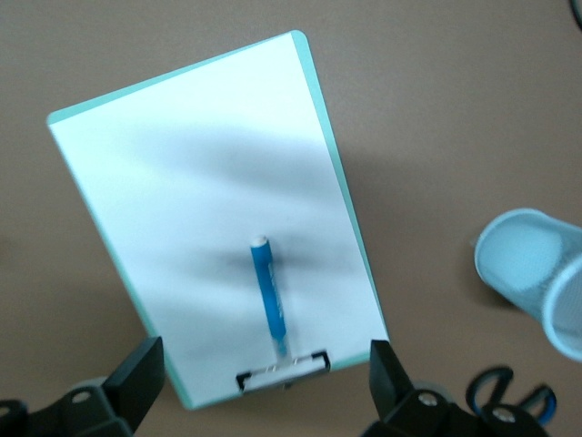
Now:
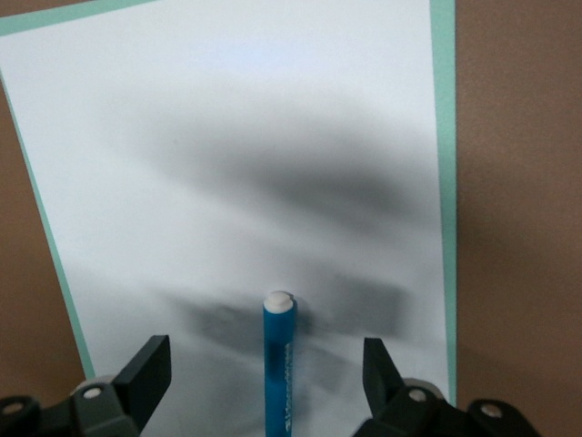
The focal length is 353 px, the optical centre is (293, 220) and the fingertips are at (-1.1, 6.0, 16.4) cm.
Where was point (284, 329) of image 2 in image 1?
[265, 255]
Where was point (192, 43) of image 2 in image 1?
[175, 105]
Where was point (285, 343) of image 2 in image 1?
[267, 264]
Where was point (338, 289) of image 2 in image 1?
[291, 229]
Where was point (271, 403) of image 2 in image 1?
[267, 301]
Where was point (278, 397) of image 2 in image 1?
[271, 297]
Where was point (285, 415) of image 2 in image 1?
[278, 308]
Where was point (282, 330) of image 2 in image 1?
[263, 256]
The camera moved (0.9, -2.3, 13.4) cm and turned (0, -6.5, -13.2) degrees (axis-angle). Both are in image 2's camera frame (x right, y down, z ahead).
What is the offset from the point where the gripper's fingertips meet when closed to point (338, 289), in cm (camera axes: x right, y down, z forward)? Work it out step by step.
Same point in image 1: (291, 229)
Lens distortion: small
With the camera's turn undone = (291, 229) rotated by (0, 6.5, 13.2) degrees = (329, 233)
Parallax in y = 233 - 289 = -56 px
Pixels from centre = 233 - 220 = 13 px
Depth = (focal length · move down - pixels from centre · move ahead) / parallax = (353 · (-2.3) - 13 · 13.4) / (-56) = (-811.9 - 174.2) / (-56) = -986.1 / (-56) = 17.6 cm
Right of the camera = (x - centre x) · depth / focal length = (338 - 293) · 17.6 / 353 = 2.2 cm
Down from the camera = (y - centre y) · depth / focal length = (289 - 220) · 17.6 / 353 = 3.4 cm
From the fingertips = (right, down, depth) - fingertips = (2.2, 3.4, 17.6) - (-1.1, 6.0, 16.4) = (3.3, -2.6, 1.2) cm
Is that point where the fingertips would close? no
